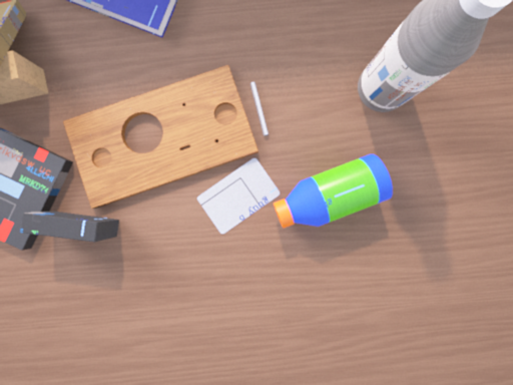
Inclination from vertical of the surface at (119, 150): 90 degrees
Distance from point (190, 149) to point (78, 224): 14 cm
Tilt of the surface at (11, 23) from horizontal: 90 degrees
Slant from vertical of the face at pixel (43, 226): 90 degrees
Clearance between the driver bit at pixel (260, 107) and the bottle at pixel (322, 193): 7 cm
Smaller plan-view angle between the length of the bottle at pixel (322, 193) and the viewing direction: 73 degrees
